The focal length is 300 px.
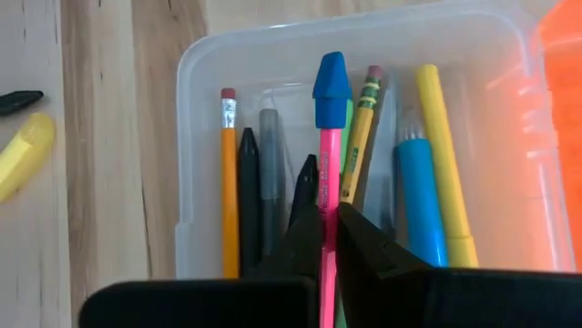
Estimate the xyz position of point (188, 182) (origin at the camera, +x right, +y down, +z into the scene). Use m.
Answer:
(-0.052, 0.009, 0.149)

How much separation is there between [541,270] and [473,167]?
47 mm

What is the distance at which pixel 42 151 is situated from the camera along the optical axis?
0.526 feet

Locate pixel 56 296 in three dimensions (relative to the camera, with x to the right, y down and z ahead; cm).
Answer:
(-12.1, 6.8, 15.4)

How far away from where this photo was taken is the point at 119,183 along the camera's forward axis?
155 mm

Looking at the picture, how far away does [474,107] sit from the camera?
131mm

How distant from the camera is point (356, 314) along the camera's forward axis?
0.07 m

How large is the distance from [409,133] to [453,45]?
0.144 feet

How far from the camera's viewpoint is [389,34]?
0.429ft

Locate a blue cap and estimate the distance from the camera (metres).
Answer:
(331,94), 0.087 metres

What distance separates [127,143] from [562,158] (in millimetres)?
206

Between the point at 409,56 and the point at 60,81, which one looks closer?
the point at 409,56

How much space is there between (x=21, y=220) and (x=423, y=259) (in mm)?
203

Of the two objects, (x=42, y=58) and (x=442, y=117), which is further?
(x=42, y=58)

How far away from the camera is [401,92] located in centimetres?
13.2

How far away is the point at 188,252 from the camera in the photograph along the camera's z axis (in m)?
0.15

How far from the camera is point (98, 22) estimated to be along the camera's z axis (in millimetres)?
167

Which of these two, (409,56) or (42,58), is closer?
(409,56)
